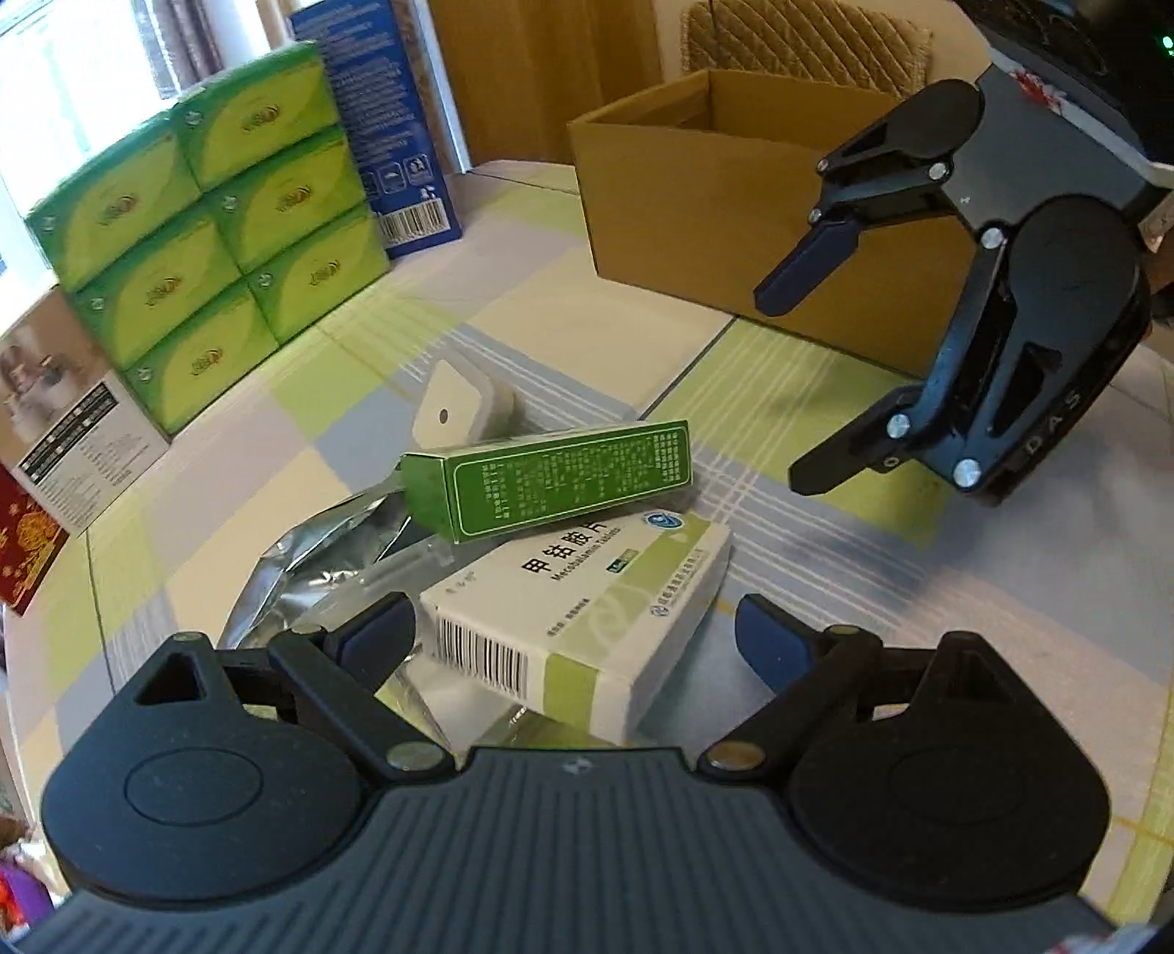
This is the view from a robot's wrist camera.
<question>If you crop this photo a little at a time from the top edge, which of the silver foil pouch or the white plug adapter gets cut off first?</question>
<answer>the white plug adapter</answer>
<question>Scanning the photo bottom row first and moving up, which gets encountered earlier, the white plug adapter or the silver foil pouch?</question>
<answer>the silver foil pouch</answer>
